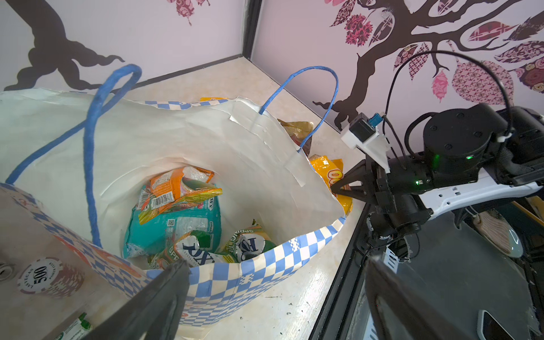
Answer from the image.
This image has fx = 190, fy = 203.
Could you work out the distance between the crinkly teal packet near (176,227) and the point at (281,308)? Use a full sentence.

A straight line from the crinkly teal packet near (176,227) to the point at (281,308) would be 24.7 cm long.

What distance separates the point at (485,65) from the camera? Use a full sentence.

The distance between the lens and the point at (485,65) is 47.9 cm.

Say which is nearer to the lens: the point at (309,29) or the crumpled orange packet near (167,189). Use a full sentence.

In the comparison between the point at (309,29) and the crumpled orange packet near (167,189), the closer to the camera is the crumpled orange packet near (167,189).

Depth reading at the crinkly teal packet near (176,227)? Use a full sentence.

The camera sees the crinkly teal packet near (176,227) at a depth of 35.8 cm.

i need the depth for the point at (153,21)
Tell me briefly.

The point at (153,21) sits 53.4 cm from the camera.

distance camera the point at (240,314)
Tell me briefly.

The depth of the point at (240,314) is 33.9 cm.

